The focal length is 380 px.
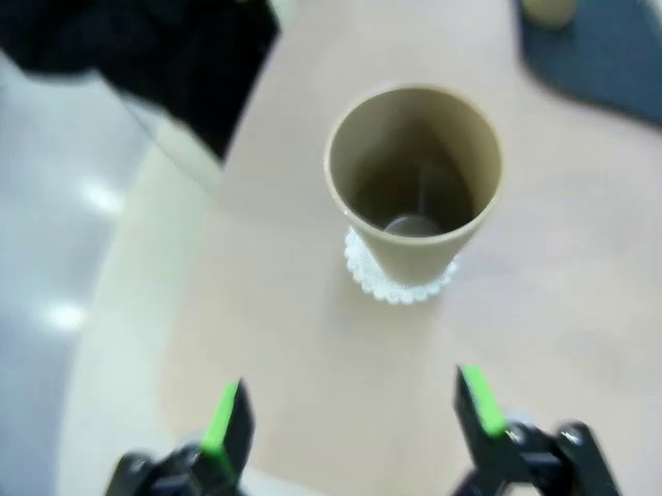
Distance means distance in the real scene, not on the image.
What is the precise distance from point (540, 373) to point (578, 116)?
251 mm

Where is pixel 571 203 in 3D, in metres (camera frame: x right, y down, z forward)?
(0.223, -0.048, 0.286)

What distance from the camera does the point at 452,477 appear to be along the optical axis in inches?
10.05

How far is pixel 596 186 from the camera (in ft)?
0.931

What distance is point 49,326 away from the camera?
113.1cm

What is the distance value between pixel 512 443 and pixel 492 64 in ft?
1.166

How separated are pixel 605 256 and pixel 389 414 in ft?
0.779

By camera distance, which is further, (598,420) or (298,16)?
(298,16)

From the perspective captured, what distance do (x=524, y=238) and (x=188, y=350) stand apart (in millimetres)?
309

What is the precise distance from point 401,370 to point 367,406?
0.040 meters

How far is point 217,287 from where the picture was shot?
1.062ft

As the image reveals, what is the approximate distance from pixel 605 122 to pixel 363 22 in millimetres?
278

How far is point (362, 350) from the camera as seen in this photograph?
291 mm

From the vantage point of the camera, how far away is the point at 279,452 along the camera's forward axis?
11.05 inches

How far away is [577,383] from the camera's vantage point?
25.5cm

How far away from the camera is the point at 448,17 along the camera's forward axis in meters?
0.335

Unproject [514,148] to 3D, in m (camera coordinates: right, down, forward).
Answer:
(0.173, -0.098, 0.303)

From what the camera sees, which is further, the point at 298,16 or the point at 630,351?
the point at 298,16

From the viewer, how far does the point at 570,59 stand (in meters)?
0.292

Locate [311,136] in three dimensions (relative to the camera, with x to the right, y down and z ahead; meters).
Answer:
(-0.011, -0.110, 0.336)
